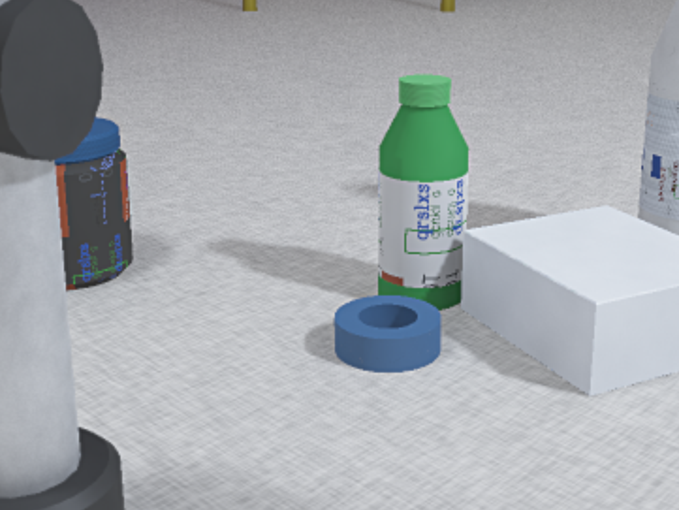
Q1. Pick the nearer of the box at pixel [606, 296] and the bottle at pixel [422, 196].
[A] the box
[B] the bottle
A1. [A] the box

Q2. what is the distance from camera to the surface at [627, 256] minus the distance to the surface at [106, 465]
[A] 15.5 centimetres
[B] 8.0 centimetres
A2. [A] 15.5 centimetres

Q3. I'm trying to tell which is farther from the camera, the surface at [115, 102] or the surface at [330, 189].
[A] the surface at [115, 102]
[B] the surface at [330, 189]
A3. [A] the surface at [115, 102]

